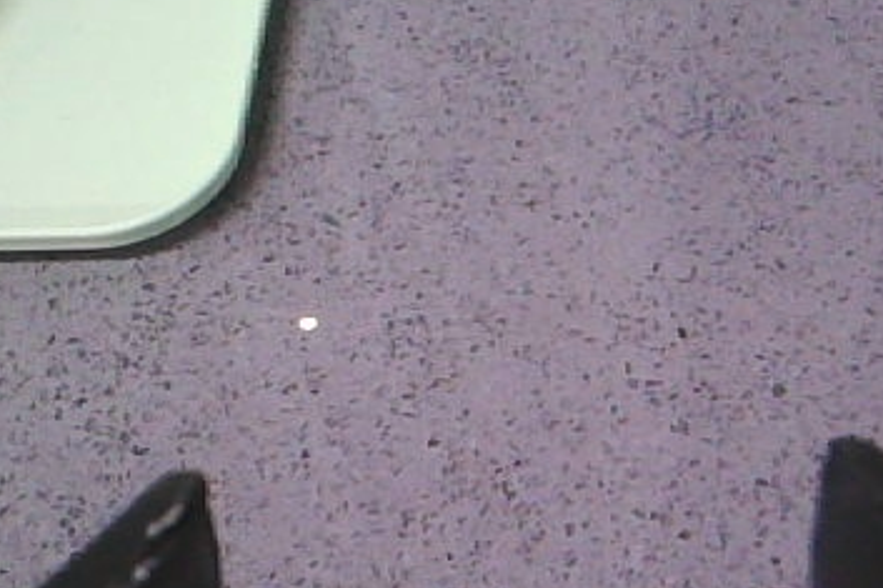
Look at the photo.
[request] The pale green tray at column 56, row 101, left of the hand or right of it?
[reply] Left for the pale green tray at column 56, row 101.
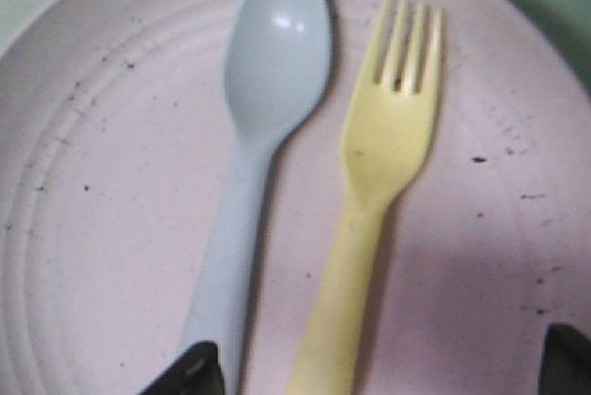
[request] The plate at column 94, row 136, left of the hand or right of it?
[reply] Left for the plate at column 94, row 136.
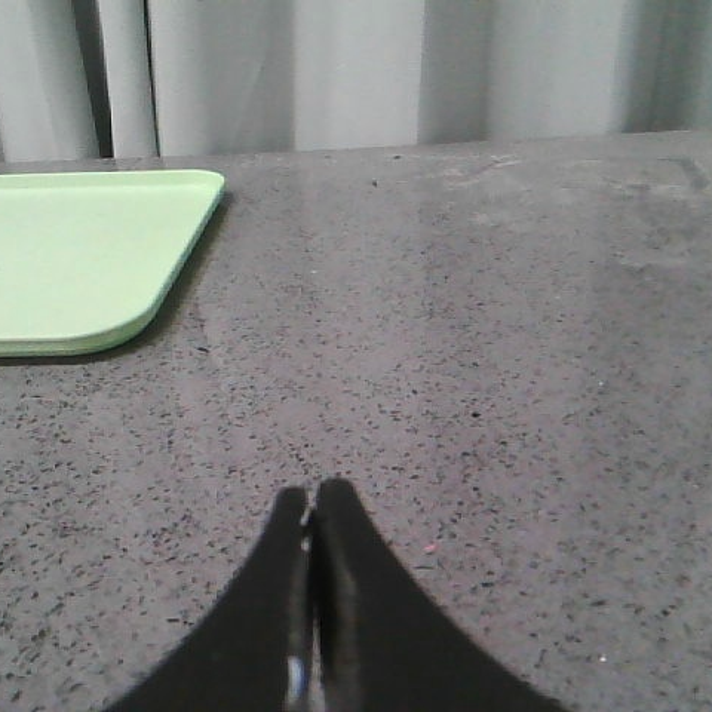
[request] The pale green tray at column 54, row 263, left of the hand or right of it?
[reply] Left for the pale green tray at column 54, row 263.
